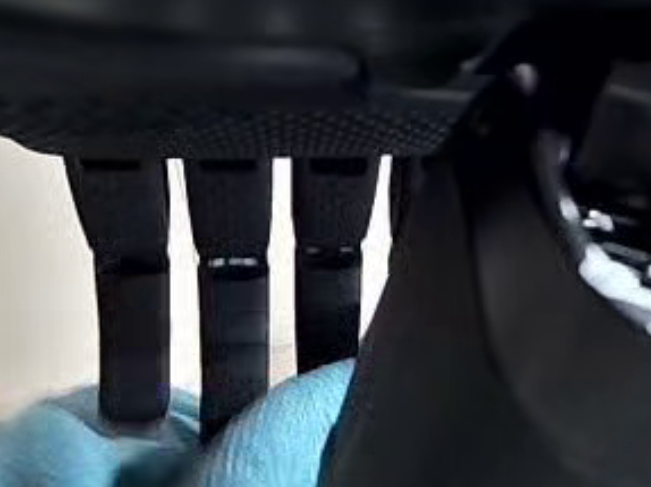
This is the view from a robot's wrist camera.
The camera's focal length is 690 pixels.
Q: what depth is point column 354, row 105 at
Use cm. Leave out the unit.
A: 7.5
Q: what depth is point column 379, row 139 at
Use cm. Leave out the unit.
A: 8.4
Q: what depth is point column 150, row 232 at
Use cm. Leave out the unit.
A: 13.5
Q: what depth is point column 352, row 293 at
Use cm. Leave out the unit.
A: 14.2
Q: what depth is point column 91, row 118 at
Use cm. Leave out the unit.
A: 7.7
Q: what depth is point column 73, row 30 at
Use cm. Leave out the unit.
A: 5.7
